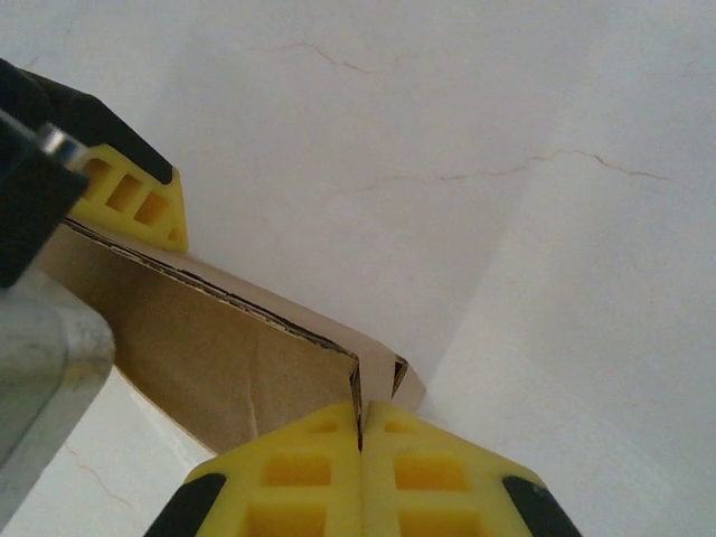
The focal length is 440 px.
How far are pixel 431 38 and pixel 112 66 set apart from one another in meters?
0.297

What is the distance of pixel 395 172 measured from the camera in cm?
32.6

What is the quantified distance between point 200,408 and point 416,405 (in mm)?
162

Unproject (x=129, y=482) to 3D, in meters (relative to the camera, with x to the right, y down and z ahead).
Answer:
(-0.147, 0.139, 0.283)

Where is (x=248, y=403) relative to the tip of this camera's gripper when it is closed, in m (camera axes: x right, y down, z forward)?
(-0.032, 0.005, 0.033)

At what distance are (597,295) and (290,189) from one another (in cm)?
22.5

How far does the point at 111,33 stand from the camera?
427 millimetres

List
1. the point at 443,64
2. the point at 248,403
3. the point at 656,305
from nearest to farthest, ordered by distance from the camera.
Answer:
the point at 248,403, the point at 656,305, the point at 443,64

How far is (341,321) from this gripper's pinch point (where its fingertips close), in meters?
0.202

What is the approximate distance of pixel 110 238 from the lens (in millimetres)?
121

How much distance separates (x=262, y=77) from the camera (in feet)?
1.238

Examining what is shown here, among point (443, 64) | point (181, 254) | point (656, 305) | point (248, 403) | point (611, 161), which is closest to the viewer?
point (248, 403)

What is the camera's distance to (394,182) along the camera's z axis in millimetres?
324

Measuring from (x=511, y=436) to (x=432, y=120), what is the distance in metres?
0.229

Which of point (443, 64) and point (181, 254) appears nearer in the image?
point (181, 254)

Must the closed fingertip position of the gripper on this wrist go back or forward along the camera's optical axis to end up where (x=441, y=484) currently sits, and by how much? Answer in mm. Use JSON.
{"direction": "back", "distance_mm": 22}

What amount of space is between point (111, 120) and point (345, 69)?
0.296 m

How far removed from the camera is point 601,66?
12.95 inches

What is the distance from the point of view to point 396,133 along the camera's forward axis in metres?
0.338

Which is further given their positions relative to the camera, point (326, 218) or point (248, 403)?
point (326, 218)

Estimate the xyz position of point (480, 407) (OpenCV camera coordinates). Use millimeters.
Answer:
(75, 84, 265)

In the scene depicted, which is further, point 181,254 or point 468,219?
point 468,219

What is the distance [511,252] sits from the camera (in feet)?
0.962

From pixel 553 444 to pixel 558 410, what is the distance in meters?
0.020

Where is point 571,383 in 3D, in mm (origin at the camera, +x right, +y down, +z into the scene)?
(129, 69, 261)

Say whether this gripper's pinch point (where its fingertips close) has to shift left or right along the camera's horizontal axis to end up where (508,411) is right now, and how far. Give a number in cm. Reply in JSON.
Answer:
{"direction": "right", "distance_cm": 9.0}

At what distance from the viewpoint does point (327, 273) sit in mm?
309
